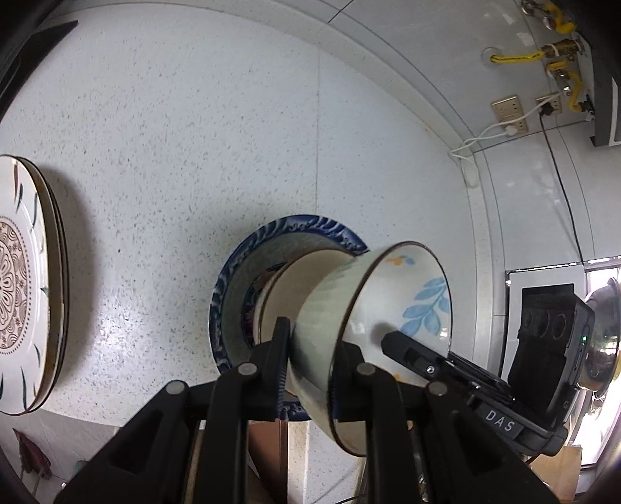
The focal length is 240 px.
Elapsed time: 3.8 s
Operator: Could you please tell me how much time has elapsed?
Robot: The elapsed time is 3.8 seconds.
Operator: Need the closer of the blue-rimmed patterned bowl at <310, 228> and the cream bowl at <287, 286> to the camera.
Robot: The cream bowl is the nearer one.
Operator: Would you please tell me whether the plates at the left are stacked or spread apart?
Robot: The plates at the left are stacked.
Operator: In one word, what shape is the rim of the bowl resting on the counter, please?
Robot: Round
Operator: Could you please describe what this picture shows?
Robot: A black robotic gripper holds a white bowl with a blue leaf design above other bowls on a speckled white countertop, with patterned plates off to the left.
